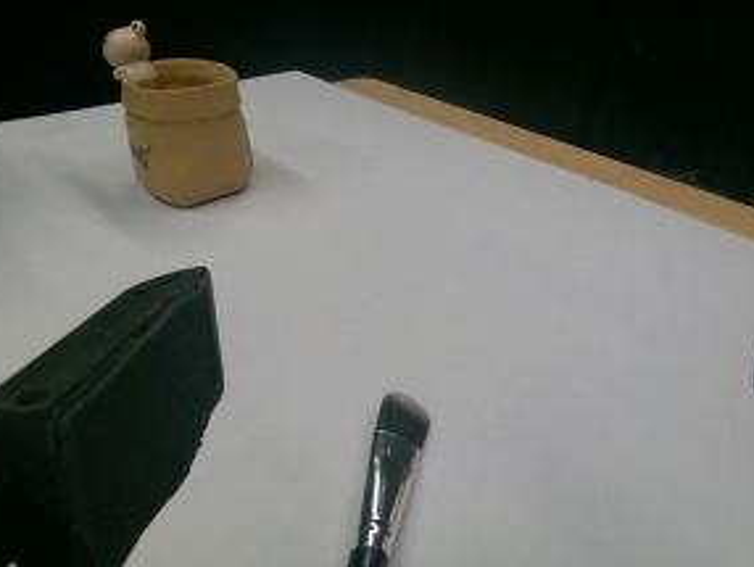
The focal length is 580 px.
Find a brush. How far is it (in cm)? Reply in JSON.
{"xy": [391, 476], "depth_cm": 20.0}
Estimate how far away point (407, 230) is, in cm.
36.3
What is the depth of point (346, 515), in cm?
19.4
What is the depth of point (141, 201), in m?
0.381
